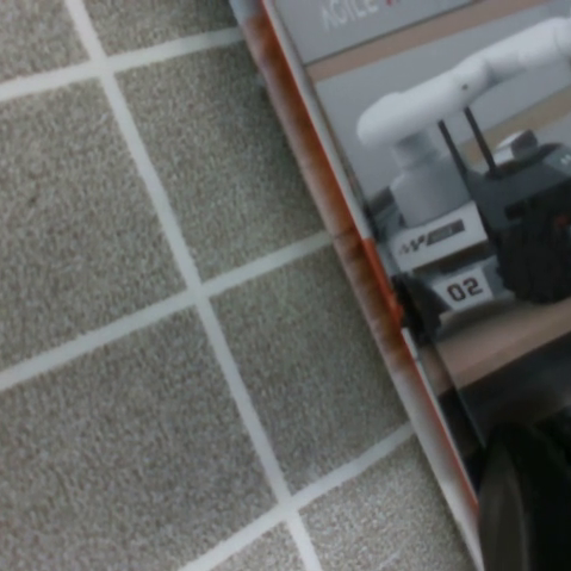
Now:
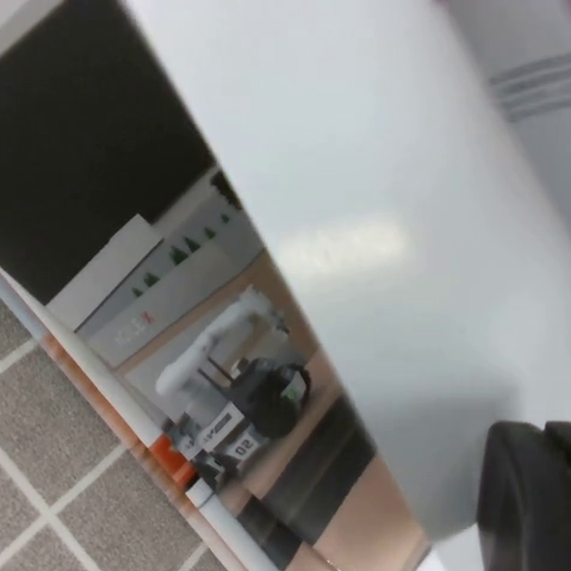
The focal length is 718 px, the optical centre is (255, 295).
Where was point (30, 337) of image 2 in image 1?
[231, 24]
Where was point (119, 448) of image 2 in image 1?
[318, 239]
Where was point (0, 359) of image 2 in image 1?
[180, 36]
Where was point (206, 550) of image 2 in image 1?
[411, 438]
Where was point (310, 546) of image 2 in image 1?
hidden
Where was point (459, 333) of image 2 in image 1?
out of view
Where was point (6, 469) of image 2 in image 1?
[153, 198]
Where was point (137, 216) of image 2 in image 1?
out of view
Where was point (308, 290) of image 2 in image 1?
out of view
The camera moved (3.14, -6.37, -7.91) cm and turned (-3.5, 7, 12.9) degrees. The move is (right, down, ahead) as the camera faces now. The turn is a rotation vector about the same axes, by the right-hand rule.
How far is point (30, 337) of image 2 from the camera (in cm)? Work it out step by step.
Same point in image 1: (231, 24)
Lens distortion: small
Corrected for the turn = (231, 24) rotated by (3.5, -7, -12.9) degrees = (73, -9)
Disparity in y = -9 - 337 = -346 px
Pixels from centre = -9 - 295 = -304 px
Depth = (focal length * move down - pixels from centre * move ahead) / disparity = (718 * (-6.37) - (-304) * (-7.91)) / (-346) = (-4573.66 - 2404.64) / (-346) = -6978.3 / (-346) = 20.2 cm
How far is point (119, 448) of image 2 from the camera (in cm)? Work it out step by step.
Same point in image 1: (318, 239)
Lens distortion: small
Corrected for the turn = (318, 239) rotated by (3.5, -7, -12.9) degrees = (212, 192)
Disparity in y = 192 - 448 = -256 px
Pixels from centre = 192 - 295 = -103 px
Depth = (focal length * move down - pixels from centre * move ahead) / disparity = (718 * (-6.37) - (-103) * (-7.91)) / (-256) = (-4573.66 - 814.73) / (-256) = -5388.39 / (-256) = 21.0 cm
